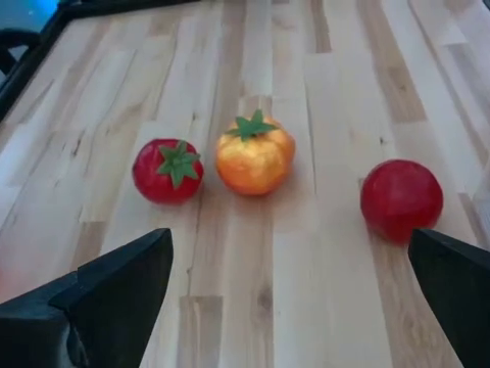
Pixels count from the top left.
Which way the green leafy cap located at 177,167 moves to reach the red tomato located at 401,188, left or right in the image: right.
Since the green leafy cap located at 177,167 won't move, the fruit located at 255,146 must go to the left in the image to meet it.
